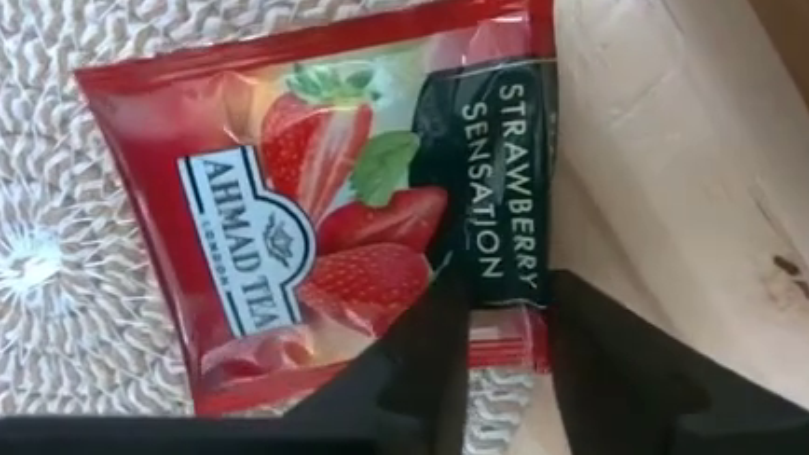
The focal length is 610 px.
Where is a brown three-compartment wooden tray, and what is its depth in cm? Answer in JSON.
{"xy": [714, 226], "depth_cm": 10.9}
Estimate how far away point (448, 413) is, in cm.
7.1
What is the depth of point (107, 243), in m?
0.110
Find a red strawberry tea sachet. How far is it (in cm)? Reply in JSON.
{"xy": [332, 151], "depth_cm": 9.5}
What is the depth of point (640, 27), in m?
0.103
